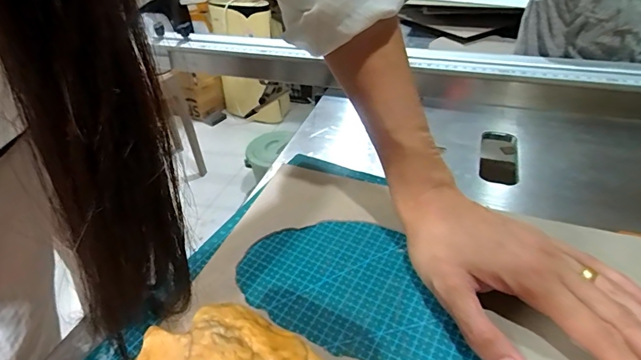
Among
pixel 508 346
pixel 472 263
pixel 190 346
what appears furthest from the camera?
pixel 472 263

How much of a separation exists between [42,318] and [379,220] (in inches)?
17.42

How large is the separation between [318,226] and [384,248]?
2.18 inches

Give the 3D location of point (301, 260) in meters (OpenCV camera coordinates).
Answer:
(-0.016, 0.061, 0.316)

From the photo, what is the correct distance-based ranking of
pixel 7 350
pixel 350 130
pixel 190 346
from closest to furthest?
pixel 190 346
pixel 7 350
pixel 350 130

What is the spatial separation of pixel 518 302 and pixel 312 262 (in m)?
0.135

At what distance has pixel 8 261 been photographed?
1.388 feet

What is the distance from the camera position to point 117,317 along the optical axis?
0.274 metres

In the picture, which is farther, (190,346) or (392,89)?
(392,89)

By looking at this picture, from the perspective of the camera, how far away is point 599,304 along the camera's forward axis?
0.261m

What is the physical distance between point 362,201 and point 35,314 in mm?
417

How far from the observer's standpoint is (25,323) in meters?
0.451

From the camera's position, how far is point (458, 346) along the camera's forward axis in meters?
0.265

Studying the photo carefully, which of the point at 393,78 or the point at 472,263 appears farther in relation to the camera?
the point at 393,78

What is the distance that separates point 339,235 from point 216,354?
6.46 inches

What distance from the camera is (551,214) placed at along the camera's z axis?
1.222 ft

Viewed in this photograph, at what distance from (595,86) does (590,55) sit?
78 millimetres

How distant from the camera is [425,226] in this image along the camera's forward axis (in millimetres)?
300

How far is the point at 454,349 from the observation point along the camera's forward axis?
26.4cm

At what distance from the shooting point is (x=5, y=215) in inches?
15.90

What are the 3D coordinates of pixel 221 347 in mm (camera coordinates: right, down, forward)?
(-47, 77, 189)

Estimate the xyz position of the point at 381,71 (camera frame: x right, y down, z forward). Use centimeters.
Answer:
(4.4, -8.2, 31.1)

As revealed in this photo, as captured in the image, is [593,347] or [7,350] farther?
[7,350]
